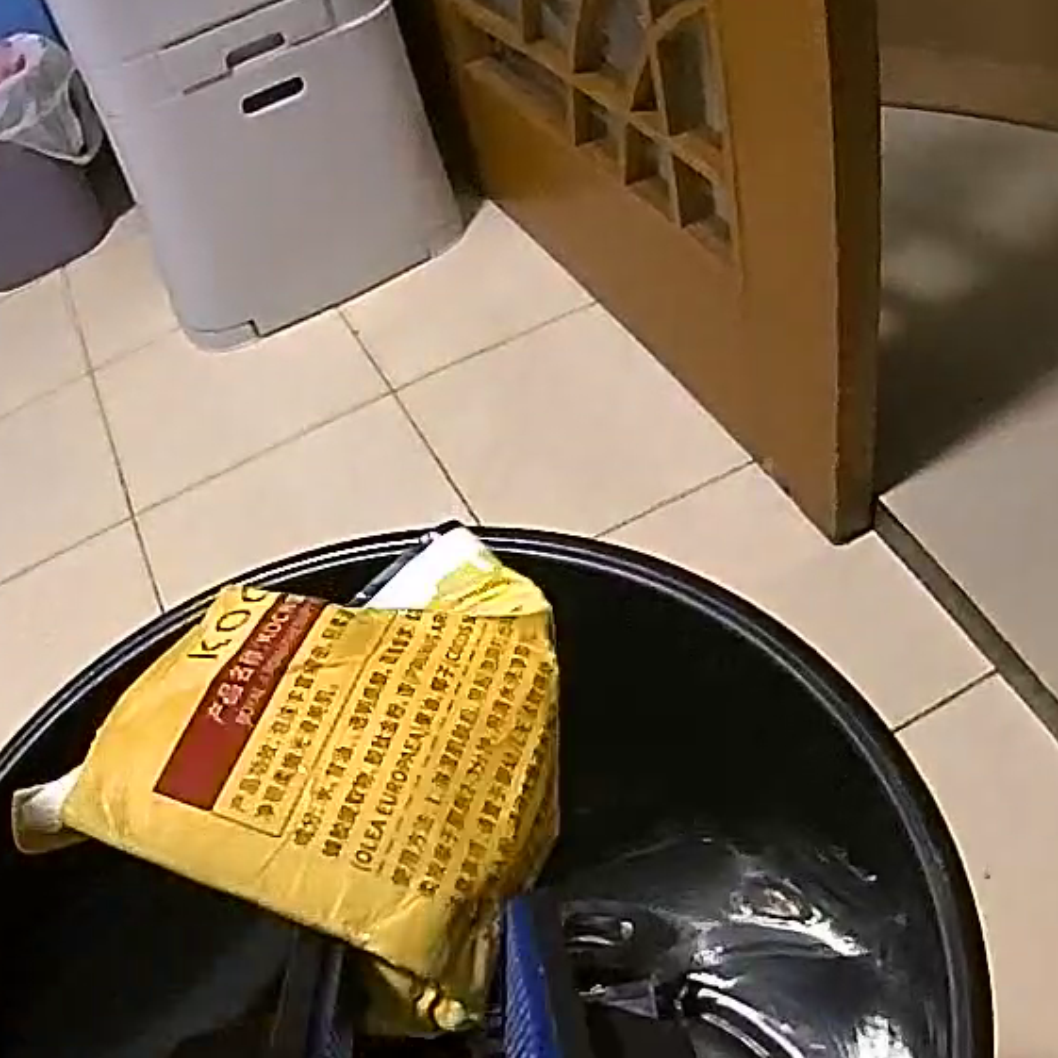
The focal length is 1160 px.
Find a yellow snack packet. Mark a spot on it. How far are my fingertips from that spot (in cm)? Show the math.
Where the fingertips would meet: at (431, 961), depth: about 12.9 cm
Yellow snack packet: at (355, 774), depth: about 11.9 cm
Ahead = object depth - fingertip depth = 11.9 - 12.9 = -1.0 cm
Right of the fingertips: about -0.8 cm
Down from the fingertips: about -2.3 cm
Straight-line distance = sqrt(ahead^2 + right^2 + down^2) = sqrt((-1.0)^2 + (-0.8)^2 + (-2.3)^2) = 2.6 cm
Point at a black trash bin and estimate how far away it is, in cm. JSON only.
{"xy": [42, 987], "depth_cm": 25.4}
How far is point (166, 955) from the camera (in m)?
0.278
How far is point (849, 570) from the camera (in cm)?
89.4
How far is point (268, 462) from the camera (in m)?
1.147
